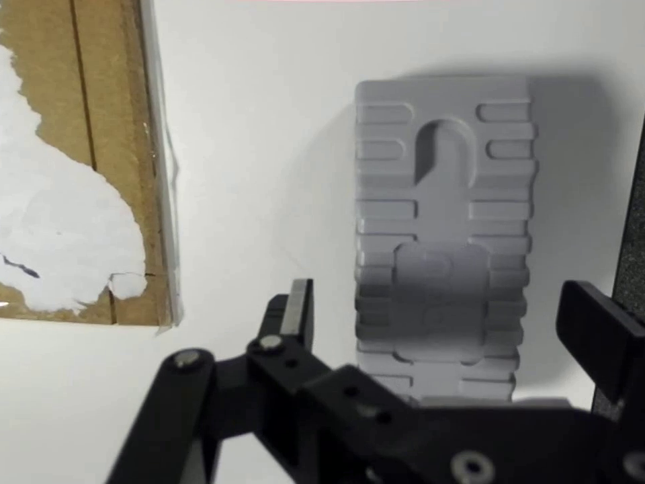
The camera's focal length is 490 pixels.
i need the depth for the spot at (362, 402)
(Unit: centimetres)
Roughly 9.1 cm from the viewpoint.
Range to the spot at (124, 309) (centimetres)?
I'd say 22.6 cm.
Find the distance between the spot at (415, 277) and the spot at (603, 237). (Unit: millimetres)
They're about 95 mm apart.
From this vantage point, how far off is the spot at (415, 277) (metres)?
About 0.146 m.
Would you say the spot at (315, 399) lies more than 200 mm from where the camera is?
nope
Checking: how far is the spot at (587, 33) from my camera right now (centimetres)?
It's 16.9 cm away.
